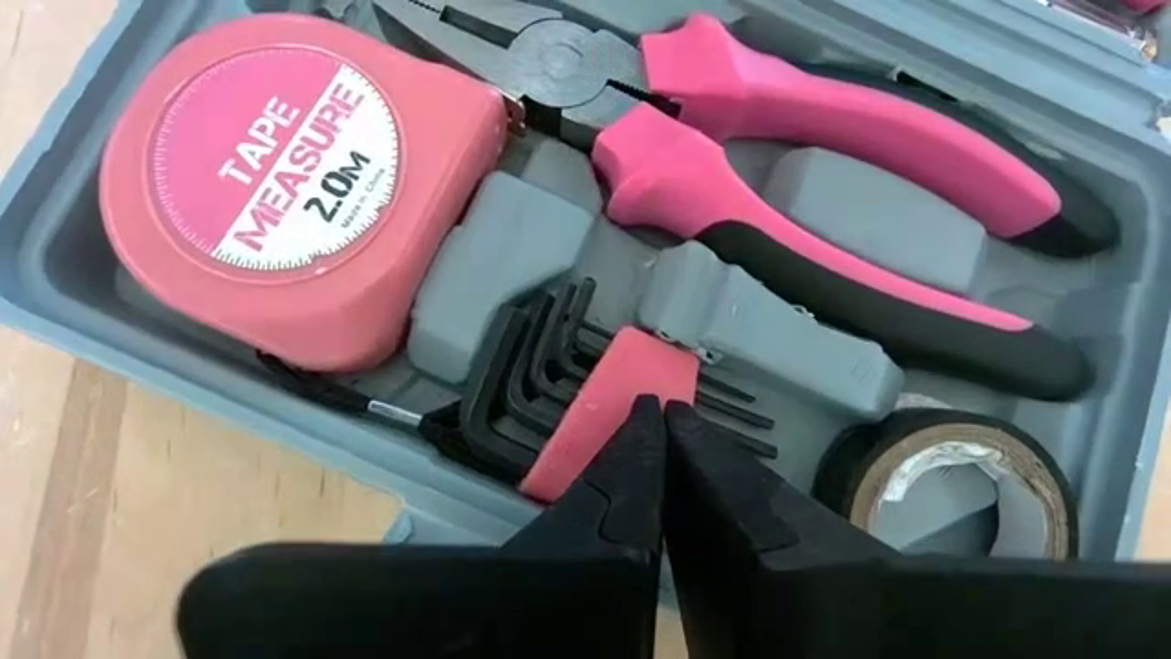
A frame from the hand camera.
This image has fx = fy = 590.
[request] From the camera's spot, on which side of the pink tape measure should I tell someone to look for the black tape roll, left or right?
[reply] right
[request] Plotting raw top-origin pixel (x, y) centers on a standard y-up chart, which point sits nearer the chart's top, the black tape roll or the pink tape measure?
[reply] the black tape roll
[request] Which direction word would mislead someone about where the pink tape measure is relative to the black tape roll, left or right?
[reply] right
